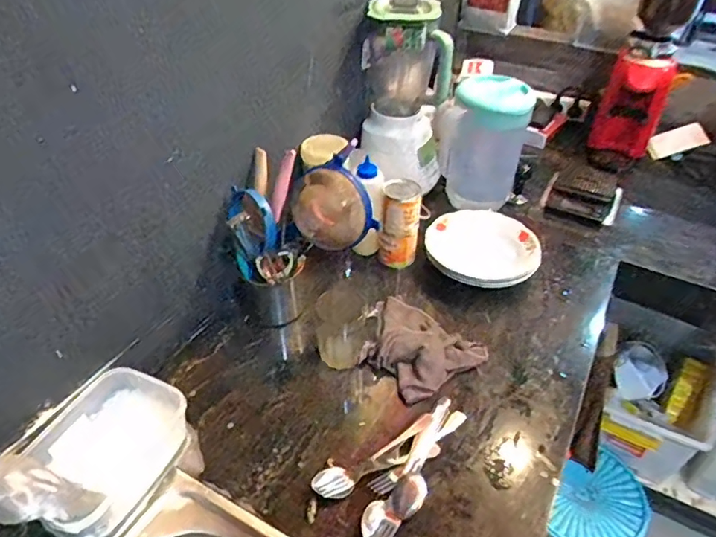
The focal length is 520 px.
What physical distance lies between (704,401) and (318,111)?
1.268m

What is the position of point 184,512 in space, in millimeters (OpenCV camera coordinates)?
(-216, 304, 652)

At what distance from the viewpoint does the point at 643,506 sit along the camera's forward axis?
1.327 metres

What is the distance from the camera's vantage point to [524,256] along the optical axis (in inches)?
40.09

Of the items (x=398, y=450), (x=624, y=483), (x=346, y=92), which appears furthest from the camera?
(x=624, y=483)

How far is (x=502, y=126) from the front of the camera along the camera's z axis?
1.133 metres

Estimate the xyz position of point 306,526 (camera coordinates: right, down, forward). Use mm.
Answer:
(-64, 319, 647)

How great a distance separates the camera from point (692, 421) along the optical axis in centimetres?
137.8

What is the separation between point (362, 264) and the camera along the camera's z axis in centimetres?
103.7

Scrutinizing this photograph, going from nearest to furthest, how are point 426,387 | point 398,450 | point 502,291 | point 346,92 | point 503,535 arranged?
point 503,535 < point 398,450 < point 426,387 < point 502,291 < point 346,92

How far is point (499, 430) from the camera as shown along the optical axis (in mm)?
759

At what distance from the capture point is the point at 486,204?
3.962ft

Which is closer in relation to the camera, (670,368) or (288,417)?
(288,417)

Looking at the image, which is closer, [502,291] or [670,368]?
[502,291]

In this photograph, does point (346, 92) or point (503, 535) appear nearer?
point (503, 535)

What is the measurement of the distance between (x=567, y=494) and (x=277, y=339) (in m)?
0.909

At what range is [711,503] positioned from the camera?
1381 millimetres

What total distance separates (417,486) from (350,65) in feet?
2.597

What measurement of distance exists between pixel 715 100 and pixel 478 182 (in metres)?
0.853

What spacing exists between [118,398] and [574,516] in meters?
1.112

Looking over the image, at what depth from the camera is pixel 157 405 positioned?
744 millimetres

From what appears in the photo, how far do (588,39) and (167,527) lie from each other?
138.1cm

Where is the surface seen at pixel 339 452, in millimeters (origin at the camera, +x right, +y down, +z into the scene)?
(-25, 255, 724)
